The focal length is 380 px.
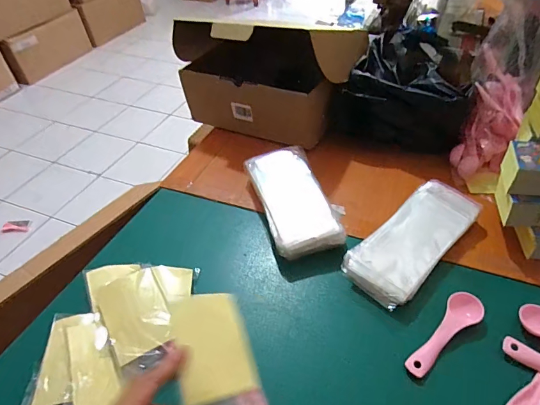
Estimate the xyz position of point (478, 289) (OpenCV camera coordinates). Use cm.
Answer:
(24.6, 10.3, 42.4)

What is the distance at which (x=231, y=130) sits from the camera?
2.231 ft

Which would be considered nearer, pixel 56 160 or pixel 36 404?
pixel 36 404

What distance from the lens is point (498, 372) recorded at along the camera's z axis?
355 millimetres

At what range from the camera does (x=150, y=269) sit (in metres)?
0.440

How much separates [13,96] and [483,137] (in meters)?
2.750

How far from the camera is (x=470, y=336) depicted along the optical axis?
387 millimetres

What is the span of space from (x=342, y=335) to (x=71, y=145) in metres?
2.124

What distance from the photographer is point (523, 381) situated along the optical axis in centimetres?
34.6

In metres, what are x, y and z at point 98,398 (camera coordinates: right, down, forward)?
(-0.153, 0.177, 0.351)

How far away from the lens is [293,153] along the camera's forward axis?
0.570 meters

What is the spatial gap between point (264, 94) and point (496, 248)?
15.66 inches

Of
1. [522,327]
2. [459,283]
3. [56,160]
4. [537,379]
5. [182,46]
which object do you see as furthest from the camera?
[56,160]

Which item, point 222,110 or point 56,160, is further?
point 56,160

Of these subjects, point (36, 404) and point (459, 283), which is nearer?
point (36, 404)

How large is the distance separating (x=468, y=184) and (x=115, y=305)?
0.498 meters

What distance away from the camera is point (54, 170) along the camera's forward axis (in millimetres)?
1933

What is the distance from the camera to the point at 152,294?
1.383 ft

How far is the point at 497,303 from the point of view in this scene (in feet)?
1.347

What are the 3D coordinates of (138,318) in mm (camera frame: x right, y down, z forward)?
(-136, 121, 403)

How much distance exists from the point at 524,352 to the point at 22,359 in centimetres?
50.4

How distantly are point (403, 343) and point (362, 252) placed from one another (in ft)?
0.367

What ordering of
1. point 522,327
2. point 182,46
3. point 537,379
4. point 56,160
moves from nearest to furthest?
point 537,379 → point 522,327 → point 182,46 → point 56,160
